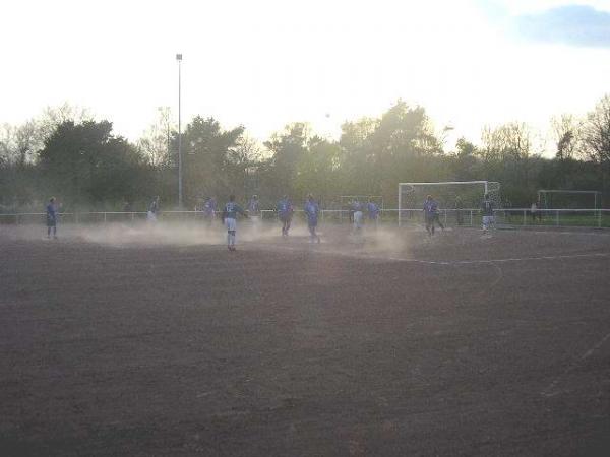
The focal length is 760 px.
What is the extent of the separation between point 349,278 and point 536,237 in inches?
724

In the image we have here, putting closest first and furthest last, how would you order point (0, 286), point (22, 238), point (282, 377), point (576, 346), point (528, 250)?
1. point (282, 377)
2. point (576, 346)
3. point (0, 286)
4. point (528, 250)
5. point (22, 238)

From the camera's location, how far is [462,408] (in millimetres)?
6156

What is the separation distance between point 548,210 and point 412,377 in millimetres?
35976

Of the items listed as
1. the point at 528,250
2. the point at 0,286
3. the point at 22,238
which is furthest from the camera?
the point at 22,238

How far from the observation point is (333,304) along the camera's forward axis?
40.7 feet

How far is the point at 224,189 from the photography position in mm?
68688

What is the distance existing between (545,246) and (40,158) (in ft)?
158

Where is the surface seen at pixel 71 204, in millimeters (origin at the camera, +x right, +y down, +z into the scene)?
(-18171, -1861, 59094)

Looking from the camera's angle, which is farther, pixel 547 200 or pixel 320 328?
pixel 547 200

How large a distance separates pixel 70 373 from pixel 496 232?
3259cm

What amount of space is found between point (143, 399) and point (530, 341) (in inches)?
188

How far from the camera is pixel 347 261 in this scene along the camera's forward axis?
21375 mm

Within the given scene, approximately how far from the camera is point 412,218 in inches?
1833

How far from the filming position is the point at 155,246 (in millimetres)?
29219

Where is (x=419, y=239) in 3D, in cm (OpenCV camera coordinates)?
(492, 46, 3266)

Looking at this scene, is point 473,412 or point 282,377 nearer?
point 473,412

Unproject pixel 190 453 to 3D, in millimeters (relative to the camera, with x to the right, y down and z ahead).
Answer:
(-774, 1524, 5137)

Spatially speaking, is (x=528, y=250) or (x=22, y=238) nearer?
(x=528, y=250)

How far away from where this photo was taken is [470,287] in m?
14.6

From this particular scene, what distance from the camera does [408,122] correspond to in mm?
70188

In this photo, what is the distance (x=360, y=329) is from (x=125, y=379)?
3646mm

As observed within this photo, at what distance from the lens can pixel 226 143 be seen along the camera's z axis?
232 ft
